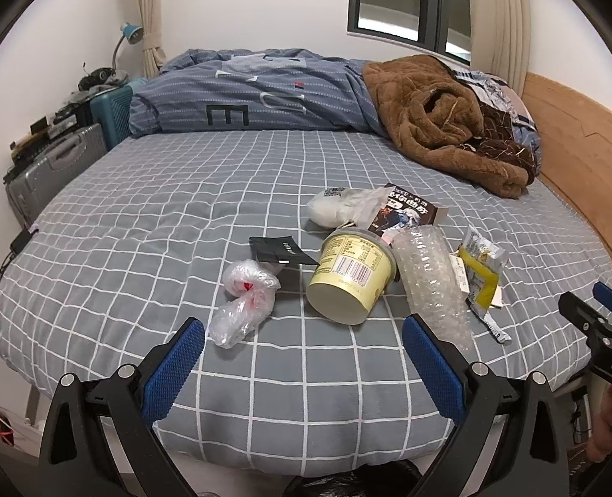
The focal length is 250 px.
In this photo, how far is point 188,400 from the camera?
0.569 feet

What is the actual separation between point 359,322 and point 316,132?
2.393 feet

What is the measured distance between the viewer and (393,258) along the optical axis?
242 mm

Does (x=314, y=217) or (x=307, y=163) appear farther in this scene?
(x=307, y=163)

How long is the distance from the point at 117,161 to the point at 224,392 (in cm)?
78.7

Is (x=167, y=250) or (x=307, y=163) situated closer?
(x=167, y=250)

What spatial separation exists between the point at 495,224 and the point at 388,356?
16.96 inches

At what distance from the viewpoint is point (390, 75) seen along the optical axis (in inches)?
27.61

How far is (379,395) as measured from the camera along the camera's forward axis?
188 mm

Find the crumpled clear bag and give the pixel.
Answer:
(246, 300)

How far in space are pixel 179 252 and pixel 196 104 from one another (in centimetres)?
68.7

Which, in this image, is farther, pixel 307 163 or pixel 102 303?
pixel 307 163

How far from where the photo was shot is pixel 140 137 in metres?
0.763

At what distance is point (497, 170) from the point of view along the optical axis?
1.681 feet

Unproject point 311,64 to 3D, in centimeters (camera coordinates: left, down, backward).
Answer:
(-2.4, -68.2, -72.3)

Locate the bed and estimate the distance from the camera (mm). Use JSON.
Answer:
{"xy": [124, 214], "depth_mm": 369}

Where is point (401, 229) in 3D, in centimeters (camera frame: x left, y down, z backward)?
(-12.3, -2.5, -30.2)

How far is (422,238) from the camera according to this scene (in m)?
0.232

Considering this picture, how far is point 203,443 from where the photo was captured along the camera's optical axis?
0.526ft
